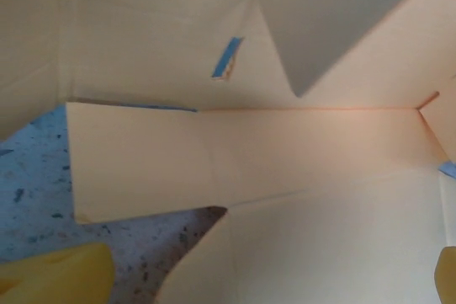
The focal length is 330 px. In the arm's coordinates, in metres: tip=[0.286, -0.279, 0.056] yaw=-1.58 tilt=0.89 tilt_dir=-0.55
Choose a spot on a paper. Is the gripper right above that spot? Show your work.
Paper: pixel (320, 193)
Spot straight below the gripper: (214, 251)
Offset right in the picture ≈ 0.052 m
Offset up in the picture ≈ 0.025 m
Picture right, in the arm's axes = (cos(yaw), sin(yaw)) = (cos(-1.58), sin(-1.58)) = (-0.009, -1.000)
Picture up, in the arm's axes = (-sin(yaw), cos(yaw)) = (1.000, -0.009)
Move = offset right × picture right + offset up × picture up = 0.052 × (-0.009, -1.000) + 0.025 × (1.000, -0.009) = (0.025, -0.052) m
Goal = tip + move = (0.286, -0.279) + (0.025, -0.052) = (0.311, -0.331) m
Length of the move = √(0.025² + (-0.052)²) = 0.058 m
Lined up (within 0.02 m)? 0.058 ≥ 0.02, so no
